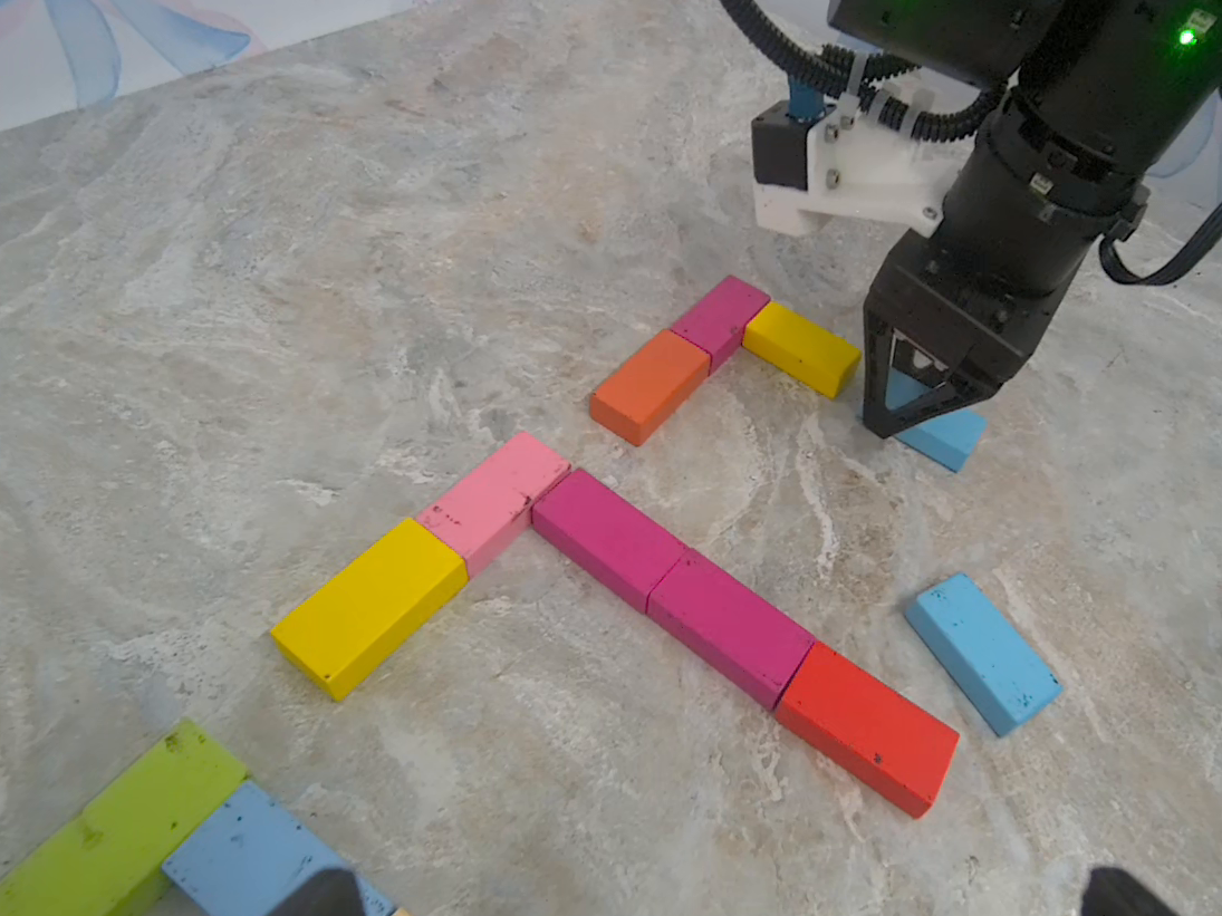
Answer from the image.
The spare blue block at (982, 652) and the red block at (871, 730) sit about 60 millimeters from each other.
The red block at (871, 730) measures 31 millimeters across.
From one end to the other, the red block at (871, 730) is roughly 60 millimeters.
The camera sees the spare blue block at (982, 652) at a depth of 293 millimeters.
